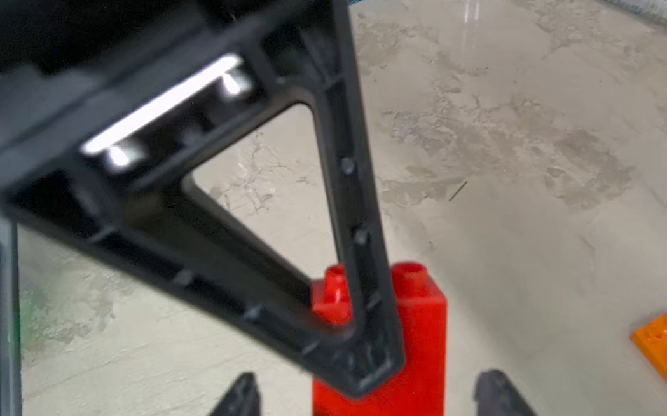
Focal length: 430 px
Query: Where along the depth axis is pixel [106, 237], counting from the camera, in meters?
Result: The camera is 0.08 m from pixel [106, 237].
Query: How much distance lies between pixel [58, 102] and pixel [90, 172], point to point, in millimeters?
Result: Roughly 10 mm in a straight line.
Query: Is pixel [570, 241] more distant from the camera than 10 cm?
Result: yes
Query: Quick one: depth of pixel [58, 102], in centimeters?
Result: Close to 6 cm.
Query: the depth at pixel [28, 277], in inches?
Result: It's 15 in away.
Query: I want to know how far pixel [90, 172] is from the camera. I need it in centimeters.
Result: Roughly 7 cm.
